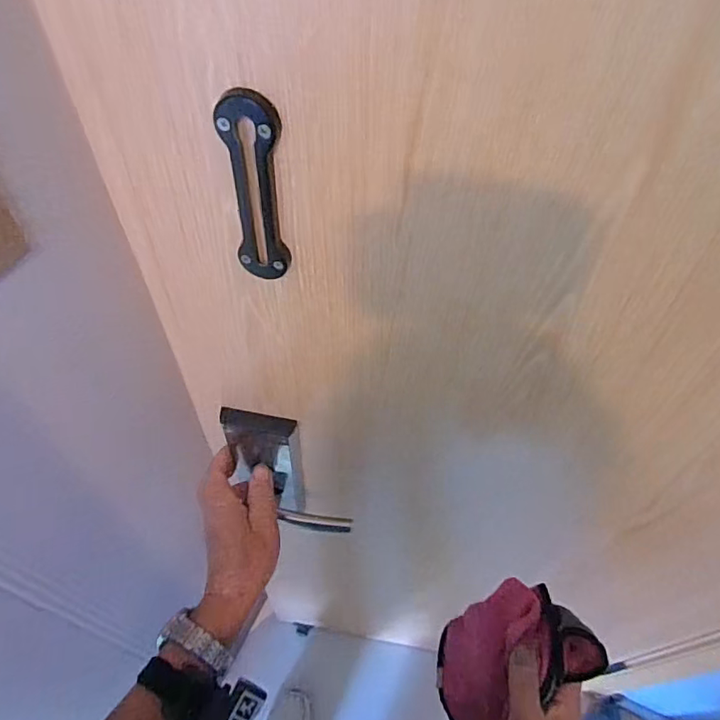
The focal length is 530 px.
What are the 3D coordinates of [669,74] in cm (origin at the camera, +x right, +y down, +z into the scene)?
(13.7, -12.7, 22.4)

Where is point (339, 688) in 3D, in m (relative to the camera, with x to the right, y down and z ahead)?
(-0.046, 0.778, 1.260)

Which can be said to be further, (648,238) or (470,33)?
(648,238)

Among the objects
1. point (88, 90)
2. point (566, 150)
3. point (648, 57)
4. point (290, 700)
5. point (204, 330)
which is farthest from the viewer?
point (290, 700)

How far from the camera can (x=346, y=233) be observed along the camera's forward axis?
0.33 m

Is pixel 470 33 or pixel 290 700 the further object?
pixel 290 700

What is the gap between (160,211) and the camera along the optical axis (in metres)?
0.35

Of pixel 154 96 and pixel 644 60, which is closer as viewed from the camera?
pixel 644 60

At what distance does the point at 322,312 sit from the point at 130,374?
0.28 m

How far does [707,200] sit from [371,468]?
1.03 meters

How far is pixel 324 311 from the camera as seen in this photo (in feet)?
1.30

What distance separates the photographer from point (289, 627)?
4.496 ft

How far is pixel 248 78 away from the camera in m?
0.27

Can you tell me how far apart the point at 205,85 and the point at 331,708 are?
1.36m

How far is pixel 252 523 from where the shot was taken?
51.6 cm

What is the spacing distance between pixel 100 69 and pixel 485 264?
23.7 cm

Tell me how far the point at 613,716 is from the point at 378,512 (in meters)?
0.76

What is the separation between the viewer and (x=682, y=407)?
1.342ft

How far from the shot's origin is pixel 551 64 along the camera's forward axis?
9.14 inches

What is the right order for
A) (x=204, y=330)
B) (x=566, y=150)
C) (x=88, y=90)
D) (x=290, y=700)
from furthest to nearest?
(x=290, y=700) > (x=204, y=330) > (x=88, y=90) > (x=566, y=150)

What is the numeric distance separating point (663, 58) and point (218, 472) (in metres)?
0.49

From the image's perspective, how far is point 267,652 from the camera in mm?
1319

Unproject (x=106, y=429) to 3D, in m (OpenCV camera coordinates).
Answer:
(-0.262, 0.073, 0.567)
